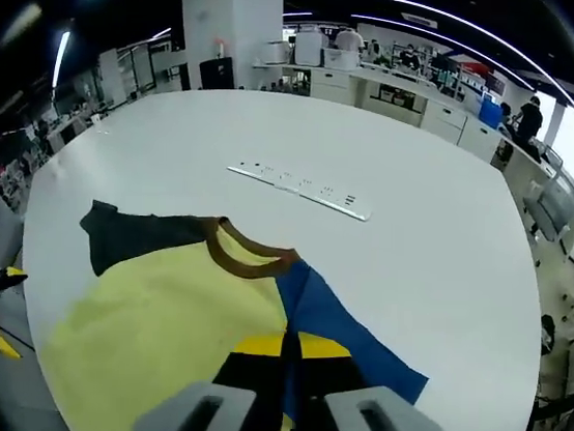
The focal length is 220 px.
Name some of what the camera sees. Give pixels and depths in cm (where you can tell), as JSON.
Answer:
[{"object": "brown collar", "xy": [248, 258], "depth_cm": 27.6}, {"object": "blue sleeve", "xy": [334, 327]}, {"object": "long white strip", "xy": [300, 187], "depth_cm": 38.9}]

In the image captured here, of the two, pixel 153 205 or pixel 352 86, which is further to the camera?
pixel 352 86

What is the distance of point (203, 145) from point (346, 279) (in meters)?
0.474

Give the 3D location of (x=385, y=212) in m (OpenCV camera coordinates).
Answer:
(0.168, -0.006, 0.346)

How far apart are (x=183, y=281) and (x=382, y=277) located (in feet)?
0.850

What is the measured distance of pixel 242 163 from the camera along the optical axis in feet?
1.463

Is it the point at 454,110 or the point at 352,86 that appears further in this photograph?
the point at 352,86

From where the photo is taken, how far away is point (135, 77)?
3.745 meters

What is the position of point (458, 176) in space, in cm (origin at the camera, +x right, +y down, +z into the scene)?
(46.6, -11.6, 45.6)

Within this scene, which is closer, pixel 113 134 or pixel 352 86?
pixel 113 134

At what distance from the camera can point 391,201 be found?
0.369 metres

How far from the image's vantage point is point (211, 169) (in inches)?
17.17

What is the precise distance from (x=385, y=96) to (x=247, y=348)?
4.945 meters

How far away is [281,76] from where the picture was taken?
8.324ft

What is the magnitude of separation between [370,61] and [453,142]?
3781mm

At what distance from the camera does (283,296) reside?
0.236 m

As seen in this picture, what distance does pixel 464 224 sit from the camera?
332 mm

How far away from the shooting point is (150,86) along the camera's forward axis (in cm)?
422.5
